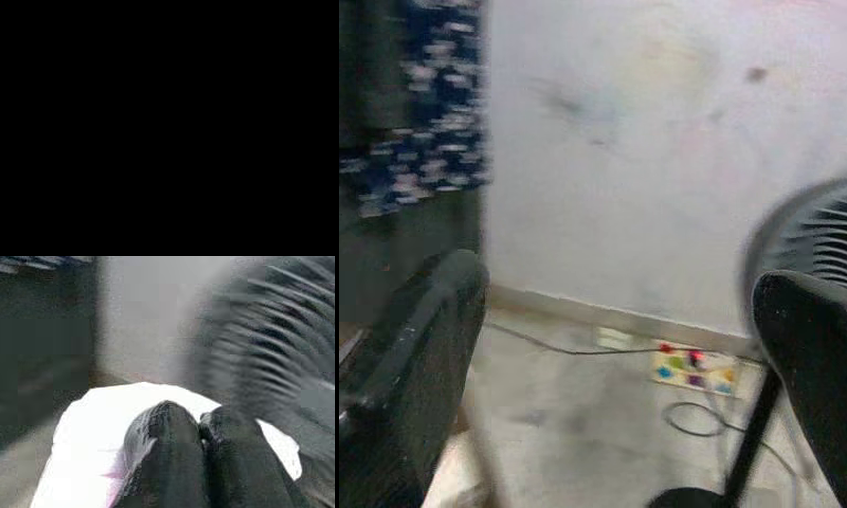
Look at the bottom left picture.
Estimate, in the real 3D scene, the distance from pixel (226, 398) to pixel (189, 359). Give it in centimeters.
around 4.5 cm
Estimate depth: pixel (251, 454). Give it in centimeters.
around 7.3 cm
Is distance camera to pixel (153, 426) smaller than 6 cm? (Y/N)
N
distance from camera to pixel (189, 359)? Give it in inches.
around 15.3 in
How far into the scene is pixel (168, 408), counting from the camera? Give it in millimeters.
around 93 mm
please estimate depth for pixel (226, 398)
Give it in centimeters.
around 38.4 cm
